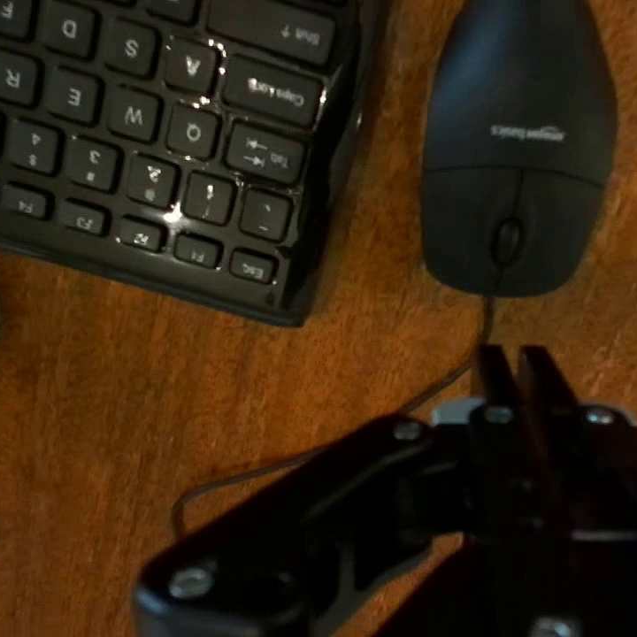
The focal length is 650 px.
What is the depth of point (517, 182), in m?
0.201
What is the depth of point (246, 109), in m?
0.203
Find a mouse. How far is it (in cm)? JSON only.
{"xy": [518, 106], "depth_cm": 19.6}
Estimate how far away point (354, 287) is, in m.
0.245
